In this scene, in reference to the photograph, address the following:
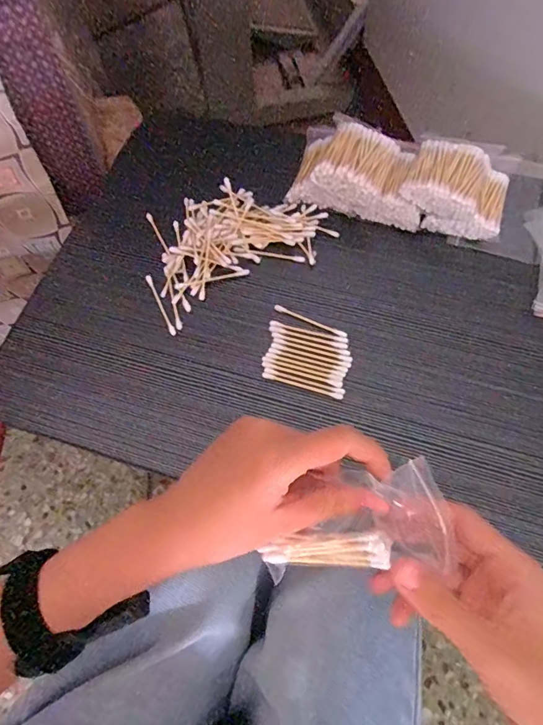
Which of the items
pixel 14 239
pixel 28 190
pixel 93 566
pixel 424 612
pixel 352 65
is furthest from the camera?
pixel 352 65

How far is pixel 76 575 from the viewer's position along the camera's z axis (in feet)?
0.810

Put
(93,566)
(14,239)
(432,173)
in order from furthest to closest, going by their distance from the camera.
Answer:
1. (14,239)
2. (432,173)
3. (93,566)

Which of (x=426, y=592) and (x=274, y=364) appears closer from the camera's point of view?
(x=426, y=592)

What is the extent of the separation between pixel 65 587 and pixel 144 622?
134 mm

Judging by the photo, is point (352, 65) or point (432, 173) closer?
point (432, 173)

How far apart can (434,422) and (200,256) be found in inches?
10.29

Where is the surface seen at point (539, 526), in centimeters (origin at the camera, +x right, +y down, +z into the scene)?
(19.6, 12.0, 32.7)

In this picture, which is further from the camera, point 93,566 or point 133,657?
point 133,657

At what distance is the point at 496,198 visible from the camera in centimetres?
42.2

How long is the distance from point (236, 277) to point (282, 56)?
1376 mm

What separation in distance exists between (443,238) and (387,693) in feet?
1.281

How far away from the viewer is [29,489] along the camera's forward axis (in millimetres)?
854

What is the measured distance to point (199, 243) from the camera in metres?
0.433

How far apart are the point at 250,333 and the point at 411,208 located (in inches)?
7.59

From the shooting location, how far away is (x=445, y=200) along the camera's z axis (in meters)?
0.392

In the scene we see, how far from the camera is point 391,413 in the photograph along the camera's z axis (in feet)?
1.234

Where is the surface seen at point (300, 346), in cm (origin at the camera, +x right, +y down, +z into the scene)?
(2.6, -1.5, 39.6)

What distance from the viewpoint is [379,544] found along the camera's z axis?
0.827 ft

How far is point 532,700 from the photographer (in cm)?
19.6

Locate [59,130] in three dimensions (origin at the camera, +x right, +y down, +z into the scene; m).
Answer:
(-0.241, -0.264, 0.509)

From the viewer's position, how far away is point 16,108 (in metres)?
0.456

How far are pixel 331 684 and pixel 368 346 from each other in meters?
0.267
